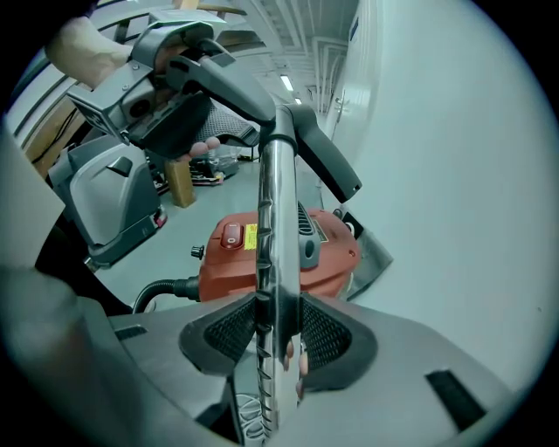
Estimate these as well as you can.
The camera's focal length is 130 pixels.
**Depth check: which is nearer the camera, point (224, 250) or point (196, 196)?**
point (224, 250)

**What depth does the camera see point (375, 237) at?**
26.5 cm

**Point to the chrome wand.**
(278, 254)

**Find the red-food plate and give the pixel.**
can't see any red-food plate

